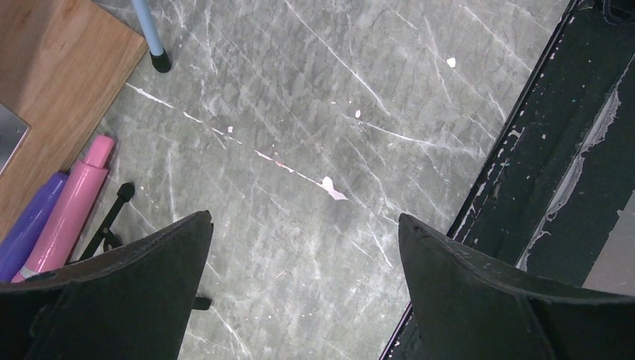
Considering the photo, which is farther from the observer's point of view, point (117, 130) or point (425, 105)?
point (117, 130)

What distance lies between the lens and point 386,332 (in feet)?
1.06

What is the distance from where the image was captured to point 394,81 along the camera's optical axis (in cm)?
33.4

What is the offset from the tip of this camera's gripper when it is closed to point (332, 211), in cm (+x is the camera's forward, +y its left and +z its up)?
(18.9, -2.3, -1.3)

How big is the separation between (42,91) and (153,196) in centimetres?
19.8

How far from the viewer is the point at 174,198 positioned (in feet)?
1.22

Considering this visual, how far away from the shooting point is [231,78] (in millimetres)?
367

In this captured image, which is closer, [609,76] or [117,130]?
[609,76]

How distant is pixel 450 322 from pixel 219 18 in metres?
0.39

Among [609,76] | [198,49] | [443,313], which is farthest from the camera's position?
[198,49]

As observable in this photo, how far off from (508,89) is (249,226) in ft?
0.98

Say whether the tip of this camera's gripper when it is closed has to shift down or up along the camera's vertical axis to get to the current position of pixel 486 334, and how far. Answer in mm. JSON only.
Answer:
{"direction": "down", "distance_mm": 17}

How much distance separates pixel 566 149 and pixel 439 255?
28.6cm

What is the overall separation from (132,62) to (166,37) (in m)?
0.05

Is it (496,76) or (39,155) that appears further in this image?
(39,155)

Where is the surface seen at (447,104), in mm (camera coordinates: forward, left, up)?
(324, -131, 78)

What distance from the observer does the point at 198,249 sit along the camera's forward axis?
134mm

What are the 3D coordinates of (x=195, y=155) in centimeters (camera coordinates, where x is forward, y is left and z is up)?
(36.9, 13.9, 3.0)

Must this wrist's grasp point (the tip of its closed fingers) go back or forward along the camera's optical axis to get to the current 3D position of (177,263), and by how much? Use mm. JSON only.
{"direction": "back", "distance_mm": 36}

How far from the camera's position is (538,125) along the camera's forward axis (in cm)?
30.7

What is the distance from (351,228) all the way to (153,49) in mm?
287

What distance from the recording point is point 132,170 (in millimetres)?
383

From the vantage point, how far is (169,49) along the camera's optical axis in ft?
1.26

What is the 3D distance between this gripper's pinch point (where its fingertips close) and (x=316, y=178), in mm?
195

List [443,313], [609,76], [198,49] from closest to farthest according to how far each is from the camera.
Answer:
[443,313], [609,76], [198,49]

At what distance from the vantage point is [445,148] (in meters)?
0.32

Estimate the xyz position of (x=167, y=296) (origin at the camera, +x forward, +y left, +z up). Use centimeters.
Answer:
(10.6, 4.9, -3.8)
